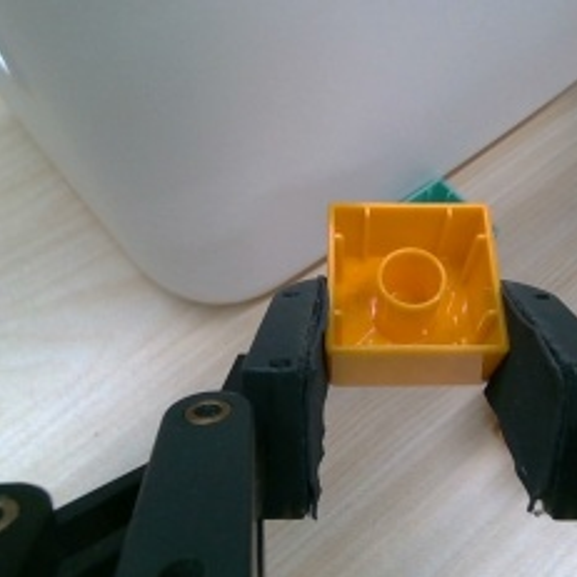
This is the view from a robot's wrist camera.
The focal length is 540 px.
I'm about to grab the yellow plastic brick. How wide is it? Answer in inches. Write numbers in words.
one inch
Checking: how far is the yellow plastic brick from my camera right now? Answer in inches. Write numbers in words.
four inches
